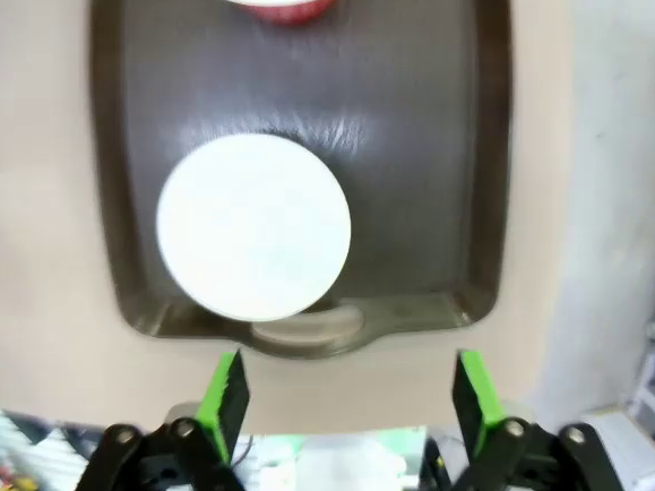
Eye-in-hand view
Question: which is deeper the spot at (617, 9) or the spot at (22, 191)
Reply in plain English.
Answer: Checking the spot at (617, 9) against the spot at (22, 191), the farther from the camera turns out to be the spot at (617, 9).

Question: Tell me which of the spot at (174, 154) and the spot at (595, 479) sits nearer to the lens. Reply in plain English.
Answer: Of the spot at (595, 479) and the spot at (174, 154), the one nearer the lens is the spot at (595, 479).

Question: Can you tell how far the spot at (640, 310) is from the camera? Reply in plain English.
Answer: The spot at (640, 310) has a depth from the camera of 138.9cm.

